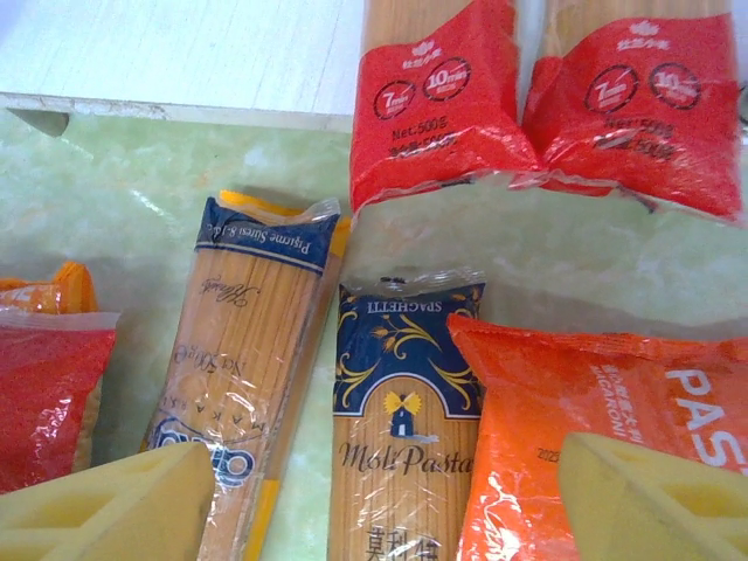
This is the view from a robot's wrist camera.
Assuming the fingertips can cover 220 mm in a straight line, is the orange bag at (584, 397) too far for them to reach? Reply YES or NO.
NO.

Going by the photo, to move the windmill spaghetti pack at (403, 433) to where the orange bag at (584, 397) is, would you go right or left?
right

